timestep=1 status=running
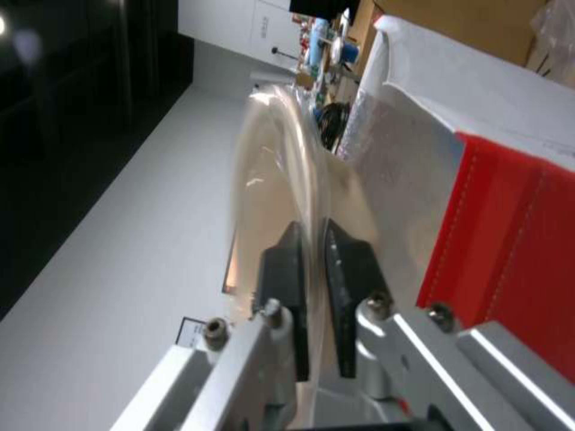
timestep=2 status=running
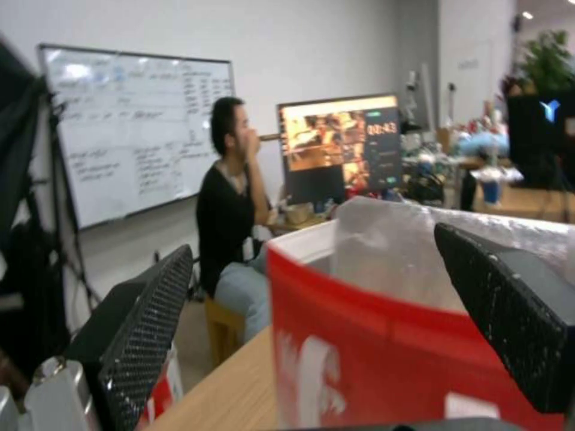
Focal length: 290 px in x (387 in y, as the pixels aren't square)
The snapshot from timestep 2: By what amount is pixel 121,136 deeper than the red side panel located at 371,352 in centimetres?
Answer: 190
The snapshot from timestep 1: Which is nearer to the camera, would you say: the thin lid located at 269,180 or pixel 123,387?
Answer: thin lid located at 269,180
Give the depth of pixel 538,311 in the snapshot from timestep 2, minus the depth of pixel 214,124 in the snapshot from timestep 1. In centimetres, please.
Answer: -511
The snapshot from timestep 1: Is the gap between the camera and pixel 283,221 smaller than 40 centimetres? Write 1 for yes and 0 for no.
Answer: 1
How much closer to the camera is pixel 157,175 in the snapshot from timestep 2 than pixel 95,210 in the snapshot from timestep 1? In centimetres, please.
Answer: 108
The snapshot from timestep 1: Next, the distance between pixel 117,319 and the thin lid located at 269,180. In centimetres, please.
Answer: 309
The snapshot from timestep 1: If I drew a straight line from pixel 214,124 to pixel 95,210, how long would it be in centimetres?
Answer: 232
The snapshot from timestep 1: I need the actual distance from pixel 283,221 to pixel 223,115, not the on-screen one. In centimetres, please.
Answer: 555
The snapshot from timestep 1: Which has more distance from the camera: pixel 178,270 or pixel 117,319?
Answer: pixel 178,270
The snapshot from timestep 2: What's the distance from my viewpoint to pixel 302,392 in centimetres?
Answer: 25
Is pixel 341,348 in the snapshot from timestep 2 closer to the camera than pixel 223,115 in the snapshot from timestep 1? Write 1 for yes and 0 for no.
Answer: 1
